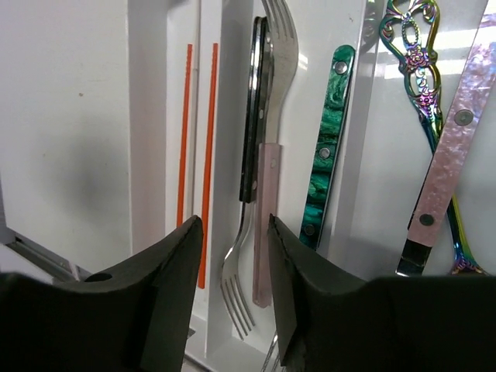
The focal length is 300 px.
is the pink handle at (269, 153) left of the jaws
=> no
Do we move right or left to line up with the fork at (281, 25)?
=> From what I can see, right.
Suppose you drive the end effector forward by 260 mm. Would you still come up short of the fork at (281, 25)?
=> no
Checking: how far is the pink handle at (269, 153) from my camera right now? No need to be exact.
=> 194 mm or so.
